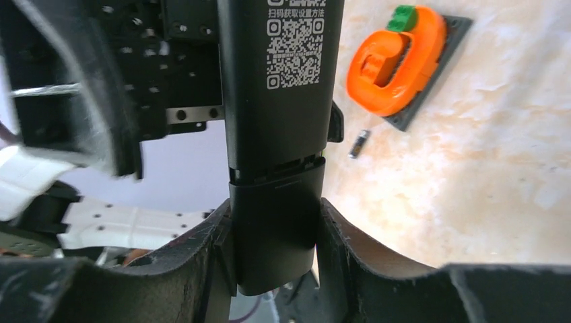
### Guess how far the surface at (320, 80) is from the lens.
approx. 9.8 cm

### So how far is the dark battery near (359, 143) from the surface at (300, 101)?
approx. 32.0 cm

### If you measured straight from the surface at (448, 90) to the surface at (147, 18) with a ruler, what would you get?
approx. 28.1 cm

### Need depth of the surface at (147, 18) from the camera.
approx. 14.6 cm

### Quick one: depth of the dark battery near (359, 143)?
approx. 40.3 cm

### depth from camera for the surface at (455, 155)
approx. 27.3 cm

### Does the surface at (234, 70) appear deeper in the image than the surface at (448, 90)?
no

